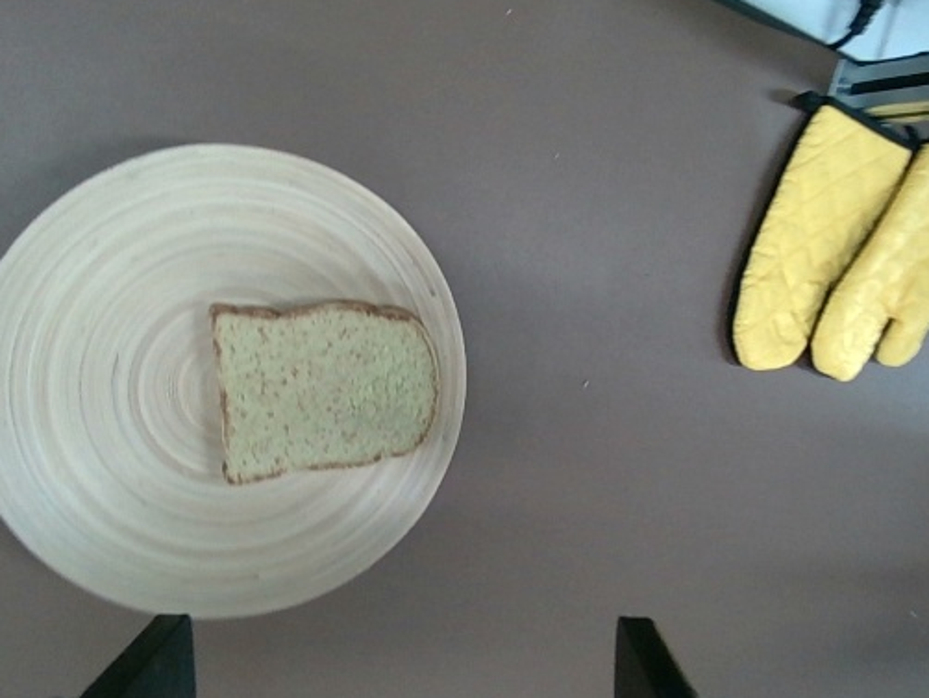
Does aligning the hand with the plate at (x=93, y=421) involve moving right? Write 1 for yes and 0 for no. 0
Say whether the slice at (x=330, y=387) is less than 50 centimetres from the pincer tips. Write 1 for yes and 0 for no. 1
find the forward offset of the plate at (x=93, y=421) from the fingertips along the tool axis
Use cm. 27.8
